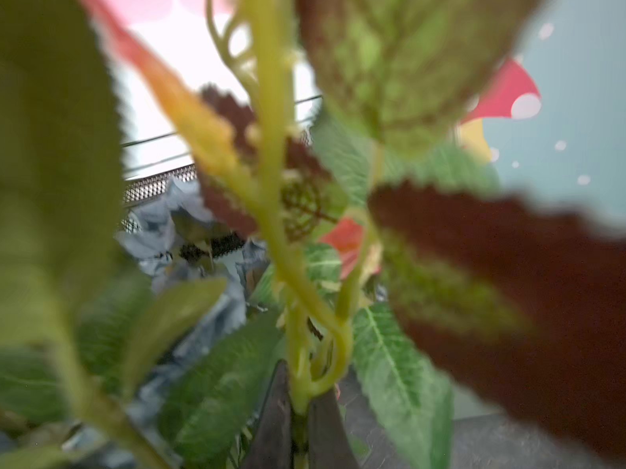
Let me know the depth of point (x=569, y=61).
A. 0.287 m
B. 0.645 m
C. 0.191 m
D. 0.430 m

D. 0.430 m

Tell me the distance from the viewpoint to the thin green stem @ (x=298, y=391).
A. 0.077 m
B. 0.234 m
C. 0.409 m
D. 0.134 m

A. 0.077 m

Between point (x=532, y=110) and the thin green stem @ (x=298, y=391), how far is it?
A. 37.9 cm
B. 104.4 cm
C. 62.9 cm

C. 62.9 cm

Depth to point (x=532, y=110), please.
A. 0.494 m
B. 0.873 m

A. 0.494 m

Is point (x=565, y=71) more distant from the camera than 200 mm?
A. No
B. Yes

B. Yes

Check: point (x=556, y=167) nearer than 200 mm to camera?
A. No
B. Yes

A. No

